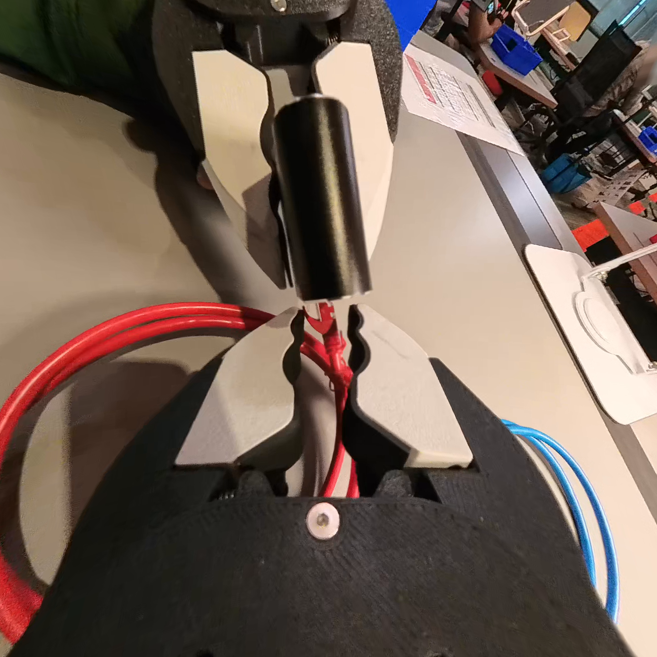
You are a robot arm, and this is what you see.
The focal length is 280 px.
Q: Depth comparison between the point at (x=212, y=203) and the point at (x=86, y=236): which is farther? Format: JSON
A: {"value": "point at (x=212, y=203)"}
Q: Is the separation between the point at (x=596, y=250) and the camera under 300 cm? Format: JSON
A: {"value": true}
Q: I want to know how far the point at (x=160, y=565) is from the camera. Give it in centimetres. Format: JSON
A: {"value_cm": 4.4}
